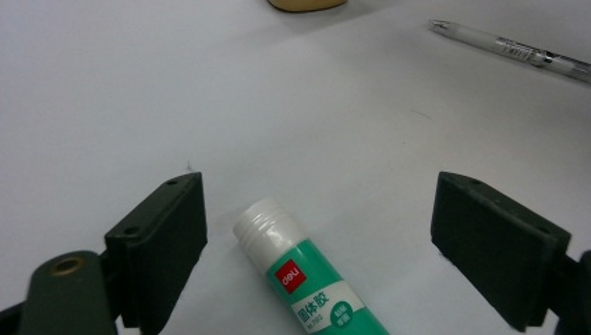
[request] Is the pen seen at [512, 49] or the glue stick seen at [307, 284] the nearer one?
[reply] glue stick
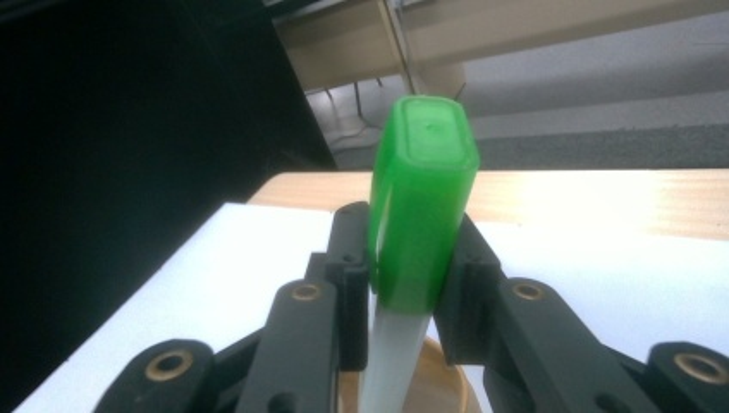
[request] Is the marker seen at [413, 258] or pixel [30, 203] the nearer one?
[reply] marker seen at [413, 258]
